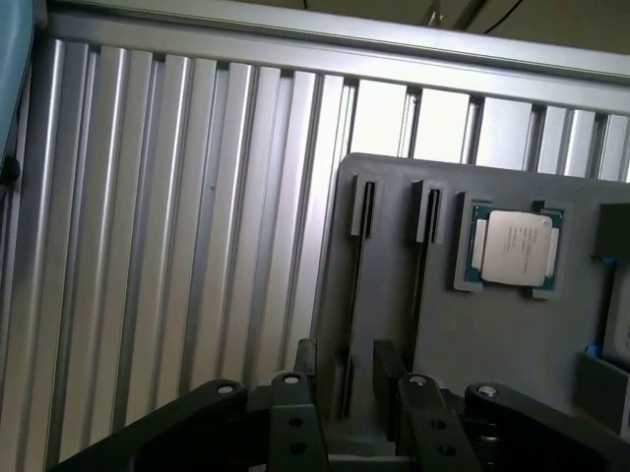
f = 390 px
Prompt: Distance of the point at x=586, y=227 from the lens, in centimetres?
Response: 23.5 centimetres

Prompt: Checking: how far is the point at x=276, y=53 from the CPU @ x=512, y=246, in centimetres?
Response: 18.4 centimetres

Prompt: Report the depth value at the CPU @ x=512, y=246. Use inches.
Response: 8.8 inches

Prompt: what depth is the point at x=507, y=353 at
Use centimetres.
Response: 23.9 centimetres

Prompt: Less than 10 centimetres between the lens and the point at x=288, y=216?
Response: no

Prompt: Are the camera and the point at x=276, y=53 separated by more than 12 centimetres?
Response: yes

